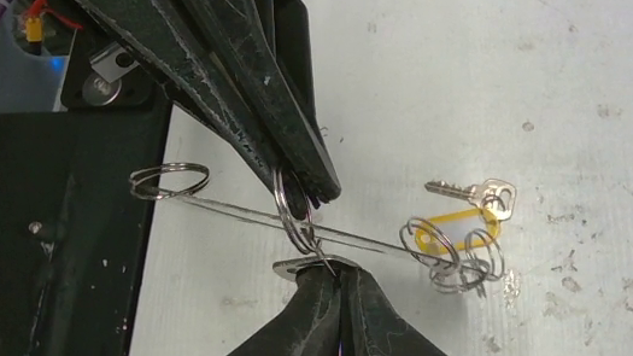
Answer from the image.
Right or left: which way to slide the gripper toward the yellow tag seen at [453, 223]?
right
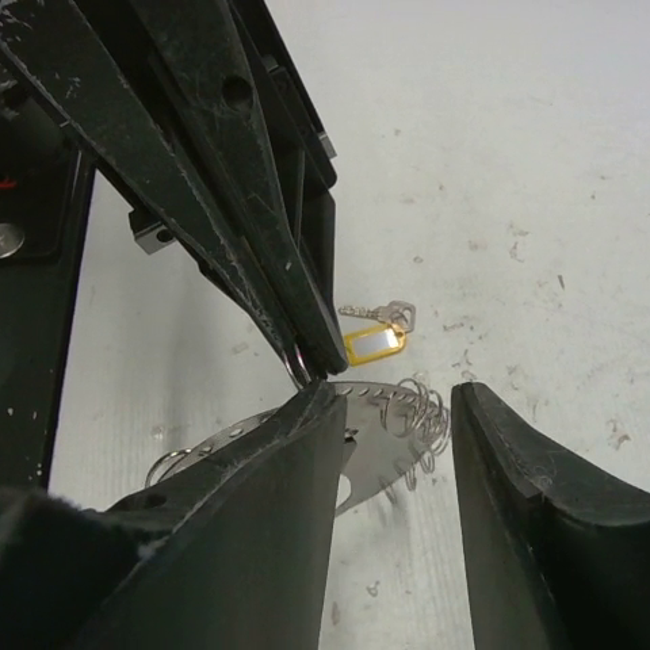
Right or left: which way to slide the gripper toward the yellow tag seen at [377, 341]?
left
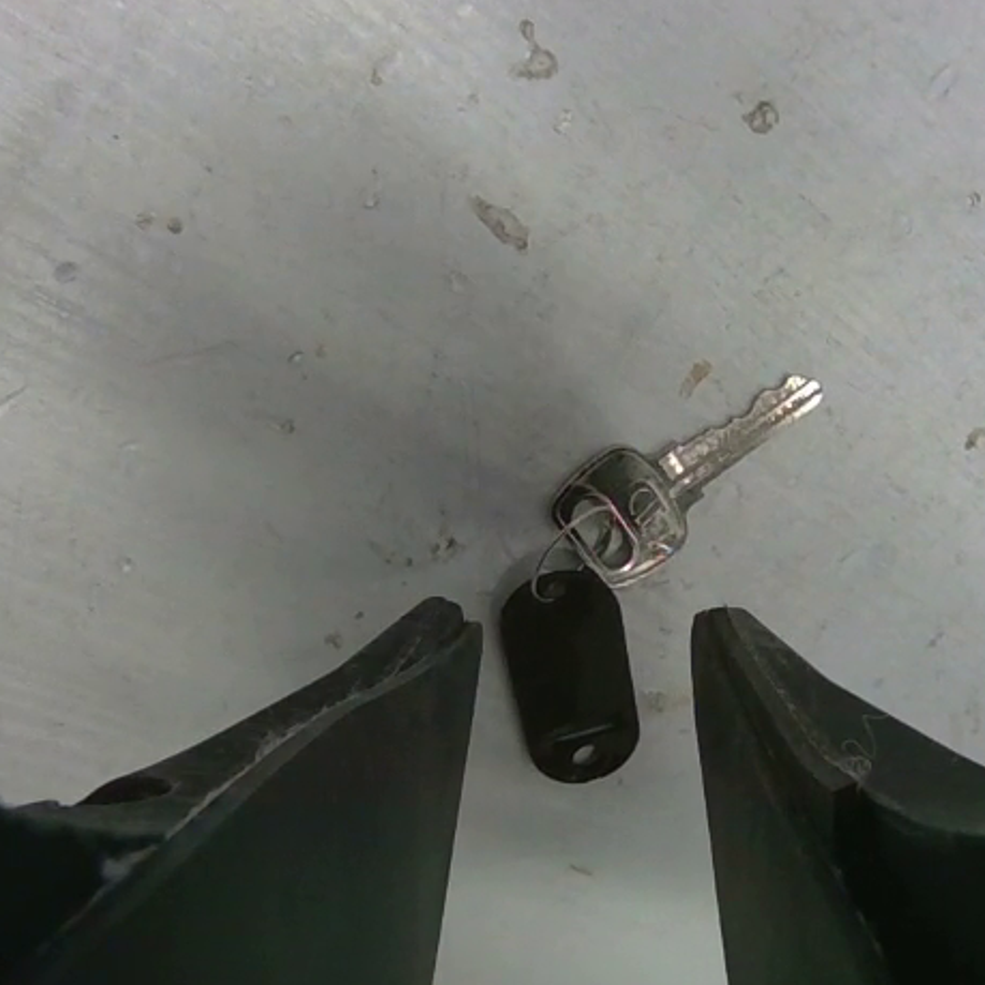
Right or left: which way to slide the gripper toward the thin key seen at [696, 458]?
right
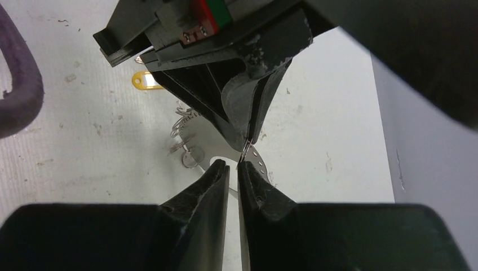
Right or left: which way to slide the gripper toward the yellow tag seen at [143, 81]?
left
